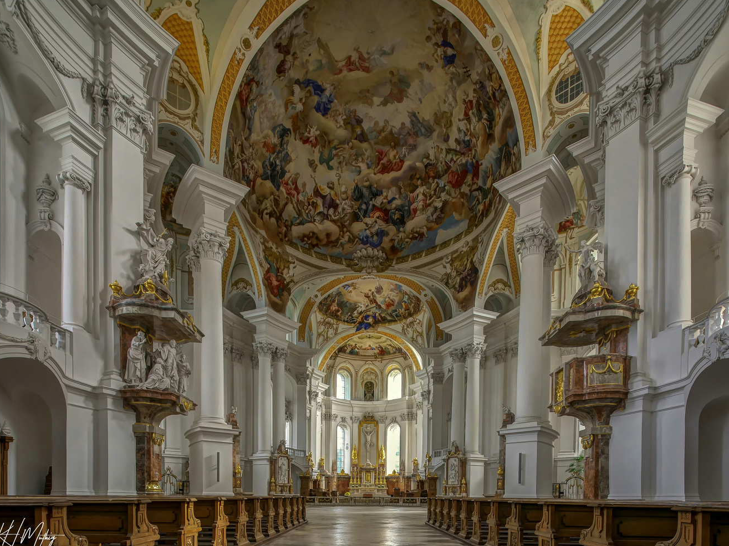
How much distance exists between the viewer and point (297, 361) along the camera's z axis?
31.9 m

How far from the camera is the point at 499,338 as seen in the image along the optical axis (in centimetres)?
2589

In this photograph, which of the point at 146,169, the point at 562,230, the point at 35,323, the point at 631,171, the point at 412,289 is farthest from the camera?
the point at 412,289

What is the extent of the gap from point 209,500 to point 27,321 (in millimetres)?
3450

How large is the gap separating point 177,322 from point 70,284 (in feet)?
5.73

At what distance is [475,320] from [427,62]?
917cm

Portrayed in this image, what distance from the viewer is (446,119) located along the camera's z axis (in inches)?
975

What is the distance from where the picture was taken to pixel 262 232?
2521cm

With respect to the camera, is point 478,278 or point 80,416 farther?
point 478,278

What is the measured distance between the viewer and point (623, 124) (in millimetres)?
11937

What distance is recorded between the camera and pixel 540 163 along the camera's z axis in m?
17.3

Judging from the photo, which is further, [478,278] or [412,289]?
[412,289]

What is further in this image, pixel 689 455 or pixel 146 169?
pixel 146 169

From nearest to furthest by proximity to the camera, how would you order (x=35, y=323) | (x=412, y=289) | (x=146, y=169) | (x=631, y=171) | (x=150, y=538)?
1. (x=150, y=538)
2. (x=35, y=323)
3. (x=631, y=171)
4. (x=146, y=169)
5. (x=412, y=289)

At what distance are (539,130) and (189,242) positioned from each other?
30.9ft

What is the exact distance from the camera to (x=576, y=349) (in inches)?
854

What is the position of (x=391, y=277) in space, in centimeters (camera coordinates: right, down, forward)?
(115, 20, 2950)

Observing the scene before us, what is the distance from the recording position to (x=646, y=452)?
10.4 m

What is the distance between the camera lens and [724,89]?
10.9 m

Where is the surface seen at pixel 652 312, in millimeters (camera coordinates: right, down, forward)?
(4511, 620, 10811)

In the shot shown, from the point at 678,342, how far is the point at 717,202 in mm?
2610

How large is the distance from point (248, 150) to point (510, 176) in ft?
29.7

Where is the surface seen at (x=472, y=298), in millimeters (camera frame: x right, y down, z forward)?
(3999, 933, 25668)
